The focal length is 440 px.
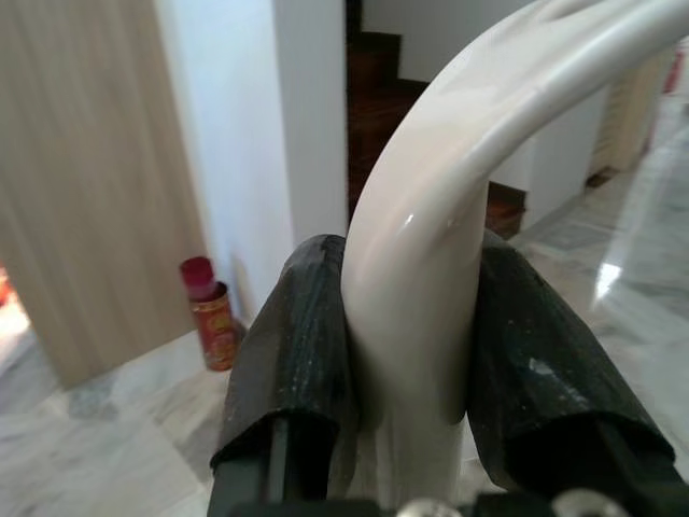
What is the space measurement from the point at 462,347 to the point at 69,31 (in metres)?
1.039

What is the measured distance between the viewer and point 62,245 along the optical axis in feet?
3.122

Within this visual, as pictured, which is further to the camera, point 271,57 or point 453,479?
point 271,57

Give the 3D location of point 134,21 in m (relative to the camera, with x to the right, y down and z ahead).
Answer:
(-0.431, -0.472, 0.890)

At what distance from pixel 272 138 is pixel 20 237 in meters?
0.574

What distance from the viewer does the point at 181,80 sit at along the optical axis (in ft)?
3.071

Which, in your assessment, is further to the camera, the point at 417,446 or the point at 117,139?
the point at 117,139

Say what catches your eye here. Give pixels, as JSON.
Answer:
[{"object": "dustpan handle", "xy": [430, 236]}]

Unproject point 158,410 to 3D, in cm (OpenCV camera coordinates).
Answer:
(-44.0, 37.6, 102.9)

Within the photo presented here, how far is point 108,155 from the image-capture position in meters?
0.948

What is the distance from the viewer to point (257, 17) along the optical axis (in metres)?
0.709

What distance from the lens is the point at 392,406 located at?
0.068 meters

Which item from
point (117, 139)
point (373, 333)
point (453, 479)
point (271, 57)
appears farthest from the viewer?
point (117, 139)

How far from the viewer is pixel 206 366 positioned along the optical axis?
115.4 centimetres

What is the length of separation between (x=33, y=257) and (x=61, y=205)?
127 mm

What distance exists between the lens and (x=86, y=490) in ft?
2.826

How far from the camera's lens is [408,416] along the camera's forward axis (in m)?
0.070
